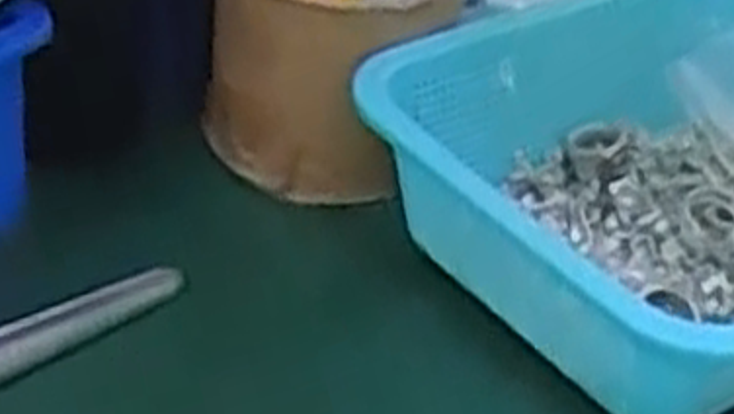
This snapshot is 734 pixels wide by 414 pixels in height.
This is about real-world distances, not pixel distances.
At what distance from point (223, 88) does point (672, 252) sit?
19.0cm

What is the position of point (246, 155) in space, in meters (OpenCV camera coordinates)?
(-0.049, -0.021, 0.602)

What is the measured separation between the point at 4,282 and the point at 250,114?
0.429 feet

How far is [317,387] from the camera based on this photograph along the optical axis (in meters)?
0.533

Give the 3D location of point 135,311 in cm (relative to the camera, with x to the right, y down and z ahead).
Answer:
(-8.3, 3.8, 53.5)

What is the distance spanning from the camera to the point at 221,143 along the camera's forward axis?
1.974 ft

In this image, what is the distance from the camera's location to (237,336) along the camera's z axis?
1.784 ft

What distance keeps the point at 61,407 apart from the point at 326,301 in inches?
4.27

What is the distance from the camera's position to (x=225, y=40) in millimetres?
585

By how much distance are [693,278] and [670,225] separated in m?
0.031

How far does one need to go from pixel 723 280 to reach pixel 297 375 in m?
0.165

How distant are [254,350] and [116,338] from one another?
5.0 centimetres

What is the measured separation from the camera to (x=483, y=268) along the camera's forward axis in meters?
0.544

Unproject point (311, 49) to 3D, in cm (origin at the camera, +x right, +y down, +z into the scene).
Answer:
(-2.1, -6.0, 57.0)

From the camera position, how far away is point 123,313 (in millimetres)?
533

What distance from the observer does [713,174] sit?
59.4 cm

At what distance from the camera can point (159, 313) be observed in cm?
54.1

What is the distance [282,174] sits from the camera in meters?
0.625
